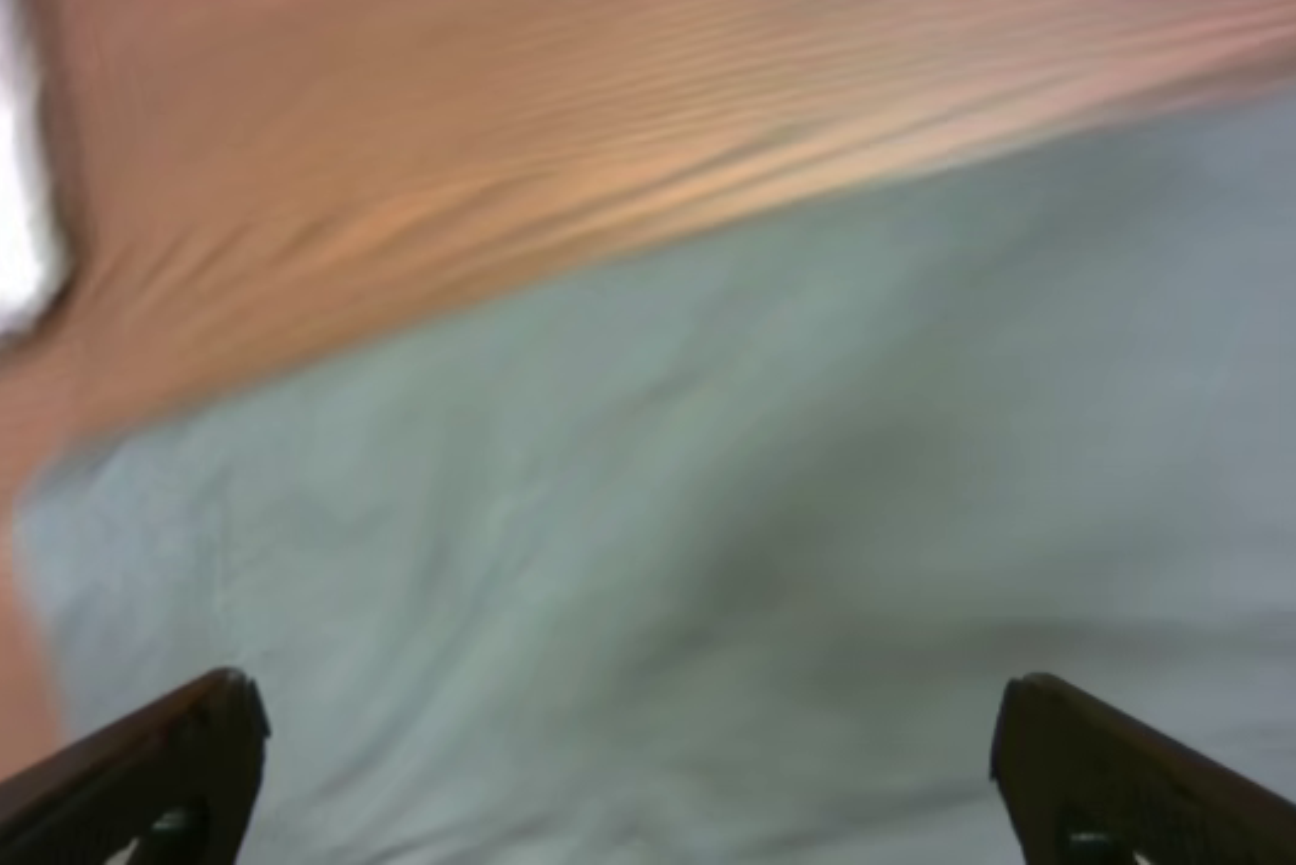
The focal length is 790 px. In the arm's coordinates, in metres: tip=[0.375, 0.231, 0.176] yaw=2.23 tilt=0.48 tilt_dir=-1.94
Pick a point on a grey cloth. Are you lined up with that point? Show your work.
Grey cloth: at (632, 556)
Going straight down, the gripper lands at: (773, 513)
Offset right in the image ≈ -0.051 m
Offset up in the image ≈ -0.019 m
Image right, in the arm's axes = (cos(yaw), sin(yaw)) = (cos(2.23), sin(2.23)) = (-0.612, 0.790)
Image up, in the arm's axes = (-sin(yaw), cos(yaw)) = (-0.790, -0.612)
Move = offset right · image right + offset up · image up = -0.051 · (-0.612, 0.790) + (-0.019) · (-0.790, -0.612) = (0.046, -0.029) m
Goal = tip + move = (0.375, 0.231) + (0.046, -0.029) = (0.421, 0.202) m
Distance to move = √(0.046² + (-0.029)²) = 0.054 m
Lined up (within 0.02 m)? 0.054 ≥ 0.02, so no
